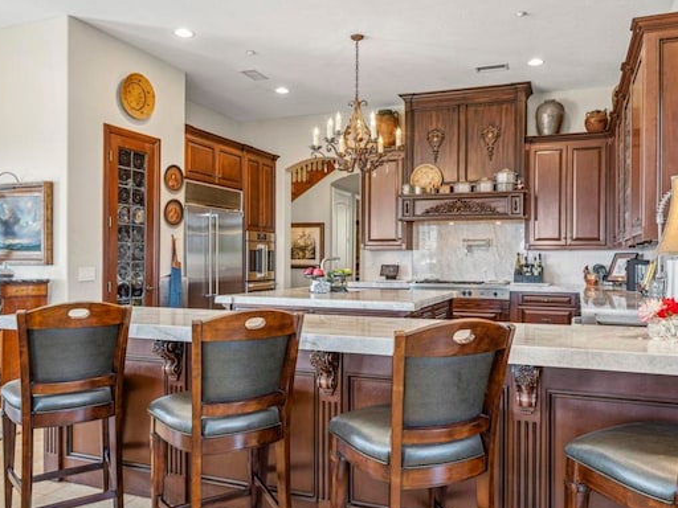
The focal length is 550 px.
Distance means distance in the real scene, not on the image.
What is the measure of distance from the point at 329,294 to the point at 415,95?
2.96m

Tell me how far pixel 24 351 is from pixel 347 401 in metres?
1.24

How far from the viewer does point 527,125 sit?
6060 mm

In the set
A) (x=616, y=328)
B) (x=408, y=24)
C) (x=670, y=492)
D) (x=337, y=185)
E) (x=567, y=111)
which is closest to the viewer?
(x=670, y=492)

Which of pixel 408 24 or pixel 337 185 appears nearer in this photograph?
pixel 408 24

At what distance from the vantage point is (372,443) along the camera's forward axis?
5.34 feet

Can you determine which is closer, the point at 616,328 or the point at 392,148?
the point at 616,328

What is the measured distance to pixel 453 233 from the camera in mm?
6493

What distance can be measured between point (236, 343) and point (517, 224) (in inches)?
197

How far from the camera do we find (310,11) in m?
4.17

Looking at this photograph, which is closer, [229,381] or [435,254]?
[229,381]

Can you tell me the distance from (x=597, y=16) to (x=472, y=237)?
9.34ft

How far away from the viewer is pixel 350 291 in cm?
489

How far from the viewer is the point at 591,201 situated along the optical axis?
18.4ft

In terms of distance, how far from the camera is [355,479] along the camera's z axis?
7.39 ft

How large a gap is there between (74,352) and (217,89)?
4559mm

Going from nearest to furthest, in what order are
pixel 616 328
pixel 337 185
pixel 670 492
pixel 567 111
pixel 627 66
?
pixel 670 492, pixel 616 328, pixel 627 66, pixel 567 111, pixel 337 185

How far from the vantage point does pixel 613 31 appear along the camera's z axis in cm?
435

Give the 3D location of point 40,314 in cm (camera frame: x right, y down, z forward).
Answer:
(-111, 23, 208)

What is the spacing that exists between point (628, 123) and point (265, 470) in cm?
340

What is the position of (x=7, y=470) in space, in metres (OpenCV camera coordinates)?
(-1.43, 0.94, 2.41)

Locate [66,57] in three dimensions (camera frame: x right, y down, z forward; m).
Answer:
(-2.12, -1.54, 4.37)

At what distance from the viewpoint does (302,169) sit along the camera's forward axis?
7807 millimetres
